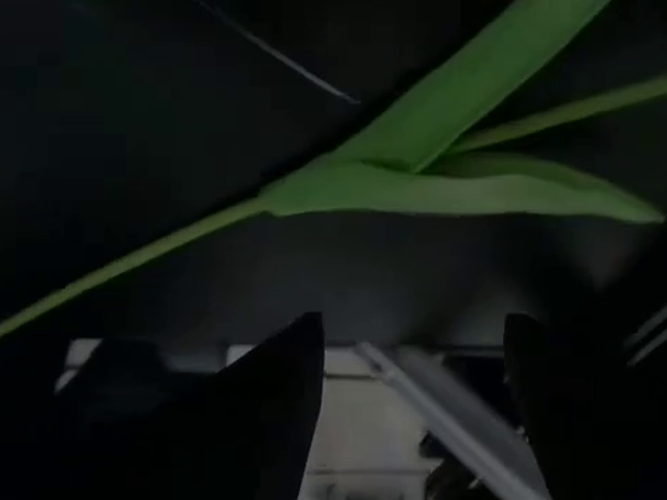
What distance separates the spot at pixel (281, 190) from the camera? 11.8 cm
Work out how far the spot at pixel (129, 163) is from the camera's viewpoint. 12.3 cm
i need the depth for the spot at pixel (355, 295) 17.4 cm
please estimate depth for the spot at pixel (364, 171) 10.5 cm
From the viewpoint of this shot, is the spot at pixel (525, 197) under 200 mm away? yes
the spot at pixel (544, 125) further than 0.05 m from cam yes
